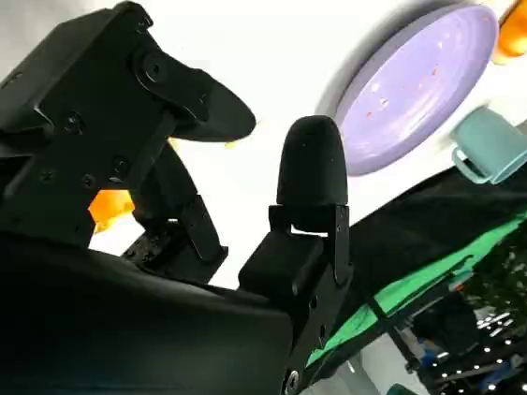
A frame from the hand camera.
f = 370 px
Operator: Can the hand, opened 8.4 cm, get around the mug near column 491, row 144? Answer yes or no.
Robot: No
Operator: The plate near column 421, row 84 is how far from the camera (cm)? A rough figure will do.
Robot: The camera is 37 cm from the plate near column 421, row 84.
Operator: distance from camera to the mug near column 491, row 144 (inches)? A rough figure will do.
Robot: Maybe 21 in.
